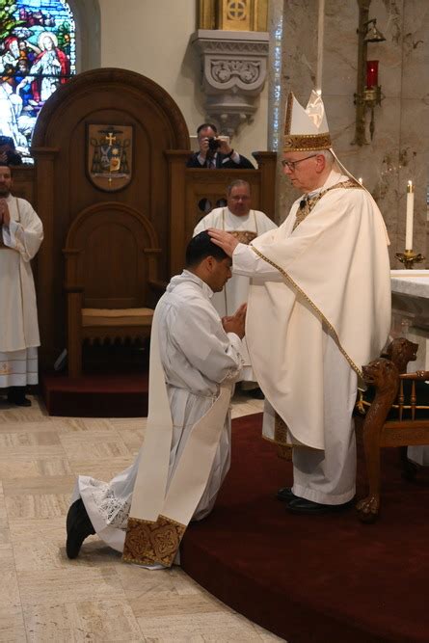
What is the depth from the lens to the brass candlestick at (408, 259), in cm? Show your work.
Edge pixels: (395, 257), (424, 257)
Actual size across the line of sight ≈ 14.7 cm
Size in the image = 424 − 395 = 29 px
Focal length ≈ 1010 px
Distance from the camera = focal length × actual size ÷ size in the image = 1010 × 14.7 ÷ 29 = 512.0 cm
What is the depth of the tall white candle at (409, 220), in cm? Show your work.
Edge pixels: (410, 180), (408, 251)
Actual size across the line of sight ≈ 35.4 cm
Size in the image = √((410 − 408)² + (251 − 180)²) = 71 px
Distance from the camera = focal length × actual size ÷ size in the image = 1010 × 35.4 ÷ 71 = 503.6 cm
